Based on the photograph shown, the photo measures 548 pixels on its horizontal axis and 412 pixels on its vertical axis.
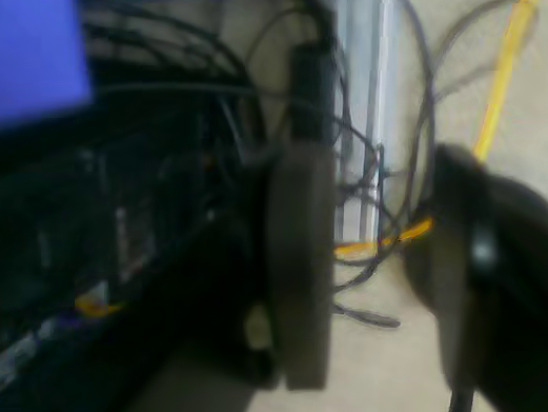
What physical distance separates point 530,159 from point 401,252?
0.23m

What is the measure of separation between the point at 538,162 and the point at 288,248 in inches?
26.52

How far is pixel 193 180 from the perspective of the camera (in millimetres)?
722

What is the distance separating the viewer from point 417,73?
69.5 cm

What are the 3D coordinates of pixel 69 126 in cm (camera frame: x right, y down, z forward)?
(-18.3, -7.3, 57.7)

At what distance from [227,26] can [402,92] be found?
246mm

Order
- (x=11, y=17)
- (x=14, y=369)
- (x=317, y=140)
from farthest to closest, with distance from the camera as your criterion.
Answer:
(x=317, y=140)
(x=14, y=369)
(x=11, y=17)

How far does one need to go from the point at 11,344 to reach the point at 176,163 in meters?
0.26

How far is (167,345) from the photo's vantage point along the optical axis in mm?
72

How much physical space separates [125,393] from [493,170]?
0.71 meters

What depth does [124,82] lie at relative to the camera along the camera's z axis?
27.55 inches

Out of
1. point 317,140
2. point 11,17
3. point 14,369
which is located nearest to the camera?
point 11,17

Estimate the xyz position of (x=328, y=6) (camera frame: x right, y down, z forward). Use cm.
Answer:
(6.9, -23.9, 69.7)

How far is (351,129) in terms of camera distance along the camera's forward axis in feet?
2.39

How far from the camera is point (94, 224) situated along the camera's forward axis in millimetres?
579

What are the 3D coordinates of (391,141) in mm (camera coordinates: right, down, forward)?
(155, -83, 736)

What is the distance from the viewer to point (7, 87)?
7.54 inches

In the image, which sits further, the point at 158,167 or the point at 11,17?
the point at 158,167

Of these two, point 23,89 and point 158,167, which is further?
point 158,167

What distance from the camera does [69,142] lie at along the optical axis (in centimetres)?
55.1

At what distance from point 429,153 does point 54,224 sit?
0.44 metres

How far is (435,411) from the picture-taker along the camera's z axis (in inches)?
35.52
